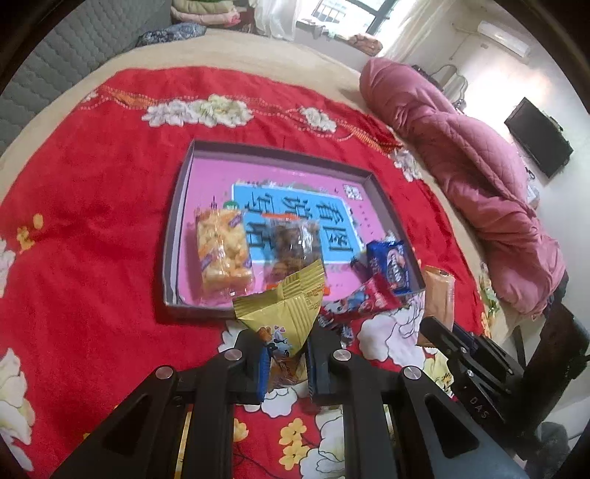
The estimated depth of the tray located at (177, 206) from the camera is twenty-one centimetres.
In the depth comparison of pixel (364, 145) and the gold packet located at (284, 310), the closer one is the gold packet located at (284, 310).
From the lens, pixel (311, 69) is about seventy-nine centimetres away.
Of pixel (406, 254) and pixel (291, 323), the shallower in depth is pixel (291, 323).
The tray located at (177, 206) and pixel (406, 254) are thirty centimetres apart.
